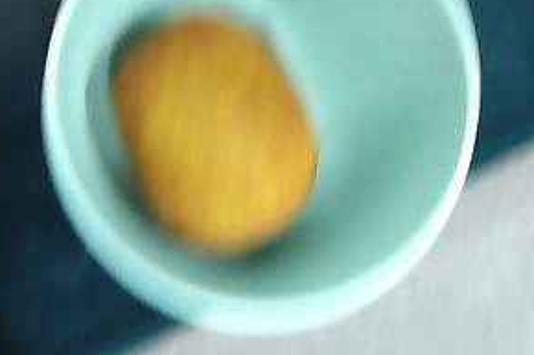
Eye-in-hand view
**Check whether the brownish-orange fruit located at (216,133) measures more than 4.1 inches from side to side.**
nope

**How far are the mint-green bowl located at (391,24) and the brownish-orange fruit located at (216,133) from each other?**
2.6 inches

